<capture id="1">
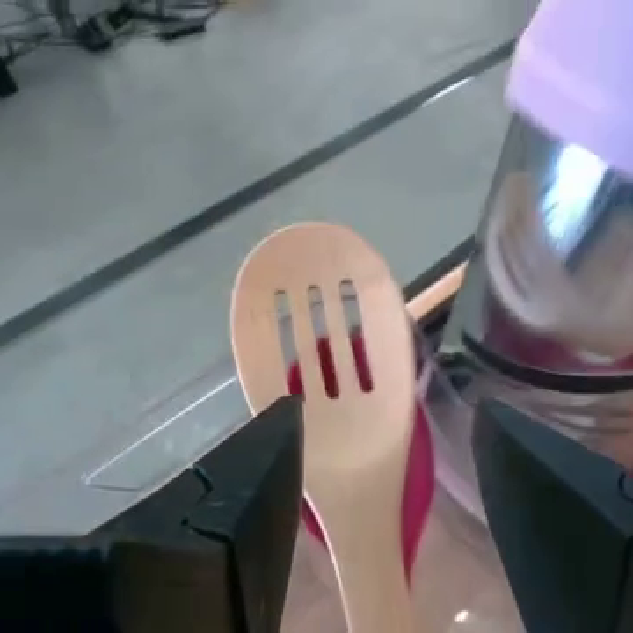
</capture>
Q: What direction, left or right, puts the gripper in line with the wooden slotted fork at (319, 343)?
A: Left, I think.
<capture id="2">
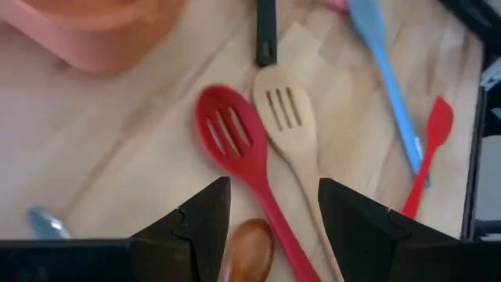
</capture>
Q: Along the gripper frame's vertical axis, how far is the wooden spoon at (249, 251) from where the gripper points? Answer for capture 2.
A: Target offset 9.2 cm down.
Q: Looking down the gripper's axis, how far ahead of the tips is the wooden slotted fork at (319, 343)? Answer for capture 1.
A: Roughly 8.6 cm ahead of the tips.
